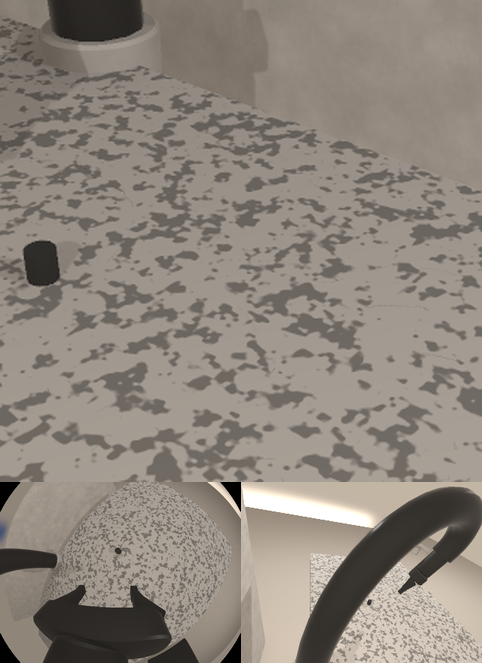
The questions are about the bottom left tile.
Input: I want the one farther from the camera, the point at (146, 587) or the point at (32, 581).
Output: The point at (32, 581)
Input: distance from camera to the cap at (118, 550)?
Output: 0.229m
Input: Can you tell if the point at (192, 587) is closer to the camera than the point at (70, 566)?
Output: Yes
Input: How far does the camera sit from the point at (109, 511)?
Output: 0.258m
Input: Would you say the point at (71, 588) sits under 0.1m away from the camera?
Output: No
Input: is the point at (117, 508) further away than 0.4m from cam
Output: No
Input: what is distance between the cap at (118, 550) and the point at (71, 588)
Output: 0.229m
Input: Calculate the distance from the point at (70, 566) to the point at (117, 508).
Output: 0.293m
